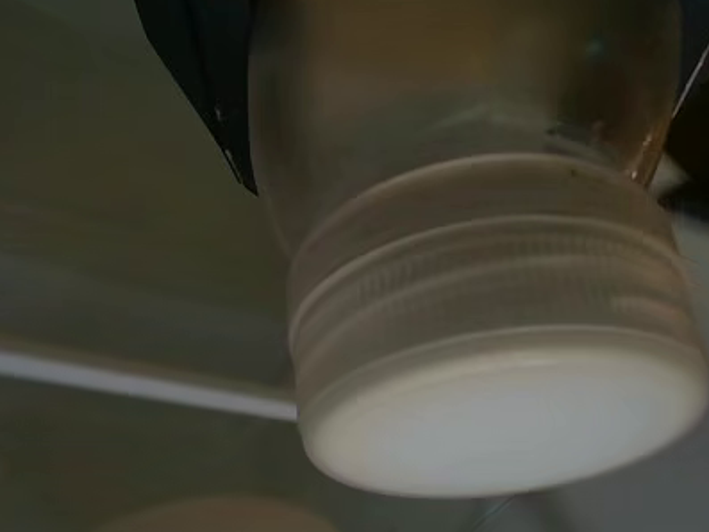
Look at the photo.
### Give me the depth of point (518, 66).
A. 6.5 centimeters
B. 10.9 centimeters
A

### How far from the camera would you say point (504, 124) is?
A. 3.1 centimeters
B. 6.4 centimeters
C. 13.3 centimeters
B

### From this vantage point, how far off is the white screw cap at (492, 375)?
A. 5.8 centimeters
B. 3.7 centimeters
C. 2.3 centimeters
A

### Can you tell how far point (663, 243) is from the camera?
A. 4.5 centimeters
B. 6.6 centimeters
B

### What distance separates point (397, 22) from the camera?
A. 3.7 centimeters
B. 21.6 centimeters
C. 12.0 centimeters
D. 6.6 centimeters
D

### How long would a straight line from point (504, 124) to point (365, 322) be?
A. 1.1 centimeters
B. 2.2 centimeters
B

### depth of point (365, 322)
A. 3.7 centimeters
B. 17.8 centimeters
C. 6.2 centimeters
D. 10.5 centimeters
C

